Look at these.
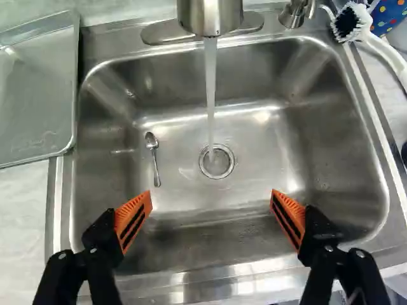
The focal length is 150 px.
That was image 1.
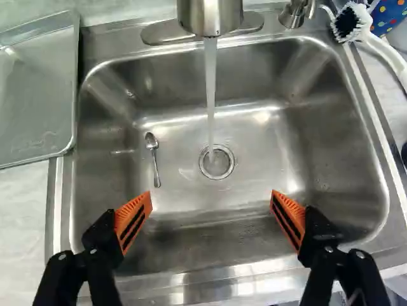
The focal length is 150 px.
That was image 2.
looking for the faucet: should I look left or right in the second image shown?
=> Right.
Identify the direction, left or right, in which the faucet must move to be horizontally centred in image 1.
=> Left.
